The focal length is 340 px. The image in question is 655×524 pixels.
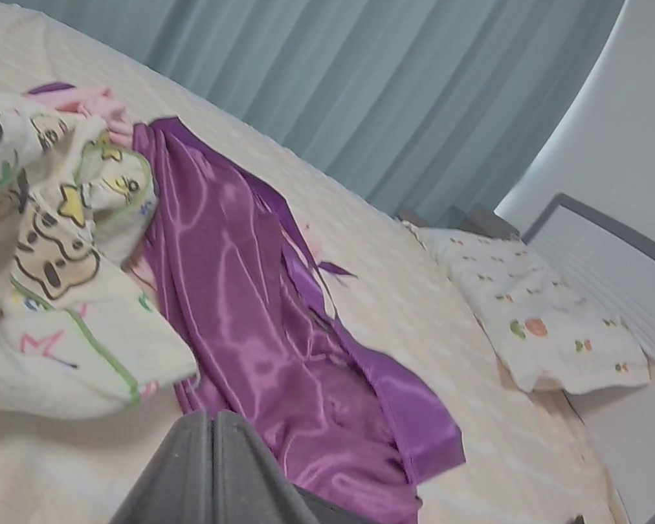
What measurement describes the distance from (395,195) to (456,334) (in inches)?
40.38

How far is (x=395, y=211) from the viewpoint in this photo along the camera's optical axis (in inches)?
61.39

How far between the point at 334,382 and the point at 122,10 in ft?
5.255

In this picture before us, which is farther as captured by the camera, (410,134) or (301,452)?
(410,134)

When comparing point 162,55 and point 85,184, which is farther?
point 162,55

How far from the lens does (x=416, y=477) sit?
0.187 metres

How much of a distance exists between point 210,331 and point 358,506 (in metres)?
0.117

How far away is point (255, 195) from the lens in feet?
0.901

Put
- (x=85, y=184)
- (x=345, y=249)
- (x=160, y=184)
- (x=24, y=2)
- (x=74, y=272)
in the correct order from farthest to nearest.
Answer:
1. (x=24, y=2)
2. (x=345, y=249)
3. (x=160, y=184)
4. (x=85, y=184)
5. (x=74, y=272)

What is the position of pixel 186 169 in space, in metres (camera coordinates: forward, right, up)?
(0.215, -0.096, 0.065)

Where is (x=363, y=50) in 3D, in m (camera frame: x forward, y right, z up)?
(1.216, 0.186, 0.813)

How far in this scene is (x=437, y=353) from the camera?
449 mm

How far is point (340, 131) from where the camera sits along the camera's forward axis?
135.5 cm

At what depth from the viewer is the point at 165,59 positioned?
1.135m

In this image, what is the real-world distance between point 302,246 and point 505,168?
1526 millimetres

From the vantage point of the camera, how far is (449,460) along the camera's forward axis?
20.4 centimetres

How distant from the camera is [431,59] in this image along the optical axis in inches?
49.29

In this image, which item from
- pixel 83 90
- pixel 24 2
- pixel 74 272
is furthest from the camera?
pixel 24 2

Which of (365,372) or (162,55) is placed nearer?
(365,372)

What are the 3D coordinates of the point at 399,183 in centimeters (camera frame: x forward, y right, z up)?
(149.1, 31.9, 33.4)

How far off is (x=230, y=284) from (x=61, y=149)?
128mm

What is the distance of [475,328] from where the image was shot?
663 mm

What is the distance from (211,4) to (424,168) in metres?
1.114
